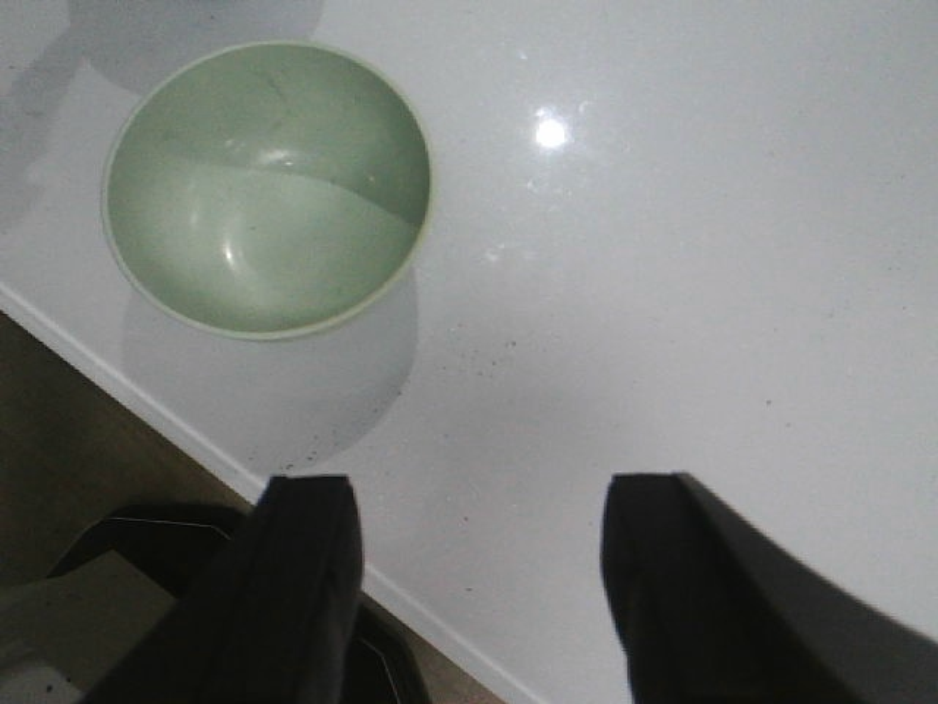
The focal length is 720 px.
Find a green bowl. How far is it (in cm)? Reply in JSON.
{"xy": [268, 175], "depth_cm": 33.6}
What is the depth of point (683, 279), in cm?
34.8
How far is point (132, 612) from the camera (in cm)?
80.4
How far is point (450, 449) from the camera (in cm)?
32.3
